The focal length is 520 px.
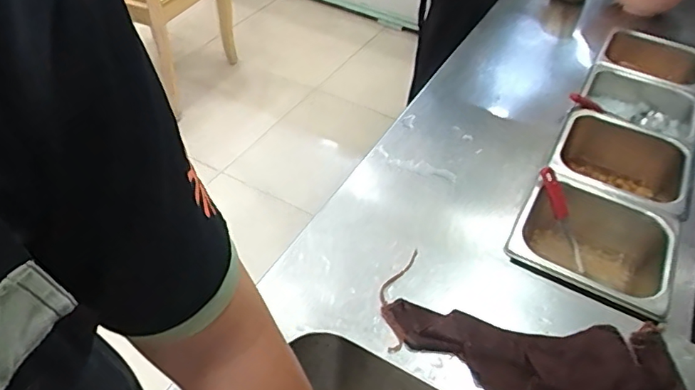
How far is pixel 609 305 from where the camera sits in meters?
0.528

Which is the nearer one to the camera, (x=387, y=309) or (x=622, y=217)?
(x=387, y=309)

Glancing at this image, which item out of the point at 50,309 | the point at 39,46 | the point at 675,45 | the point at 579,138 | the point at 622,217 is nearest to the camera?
the point at 39,46

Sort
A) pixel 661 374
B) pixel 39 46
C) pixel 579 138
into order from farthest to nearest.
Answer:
pixel 579 138, pixel 661 374, pixel 39 46

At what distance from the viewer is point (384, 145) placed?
69.3cm

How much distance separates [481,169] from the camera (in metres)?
0.662

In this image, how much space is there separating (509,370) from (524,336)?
4.0 centimetres

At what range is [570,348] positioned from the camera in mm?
478

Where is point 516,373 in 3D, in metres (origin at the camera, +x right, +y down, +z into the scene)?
(0.151, 0.160, 0.465)

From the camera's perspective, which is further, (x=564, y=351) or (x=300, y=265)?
(x=300, y=265)

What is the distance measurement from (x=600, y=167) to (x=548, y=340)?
382 millimetres

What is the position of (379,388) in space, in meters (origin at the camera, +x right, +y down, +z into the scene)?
(0.033, 0.196, 0.526)

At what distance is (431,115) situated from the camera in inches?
32.12

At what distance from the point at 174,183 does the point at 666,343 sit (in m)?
0.493

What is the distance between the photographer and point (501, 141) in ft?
2.283

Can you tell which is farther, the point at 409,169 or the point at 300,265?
the point at 409,169

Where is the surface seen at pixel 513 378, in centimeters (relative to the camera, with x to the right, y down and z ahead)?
(14.8, 16.3, 46.3)

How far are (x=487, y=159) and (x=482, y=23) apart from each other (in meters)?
0.413

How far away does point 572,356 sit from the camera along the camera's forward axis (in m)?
0.469

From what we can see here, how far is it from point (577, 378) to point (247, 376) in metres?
0.290

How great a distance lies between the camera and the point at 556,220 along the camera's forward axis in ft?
2.124

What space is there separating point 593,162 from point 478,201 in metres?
0.251

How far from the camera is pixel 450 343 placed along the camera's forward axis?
0.490 metres
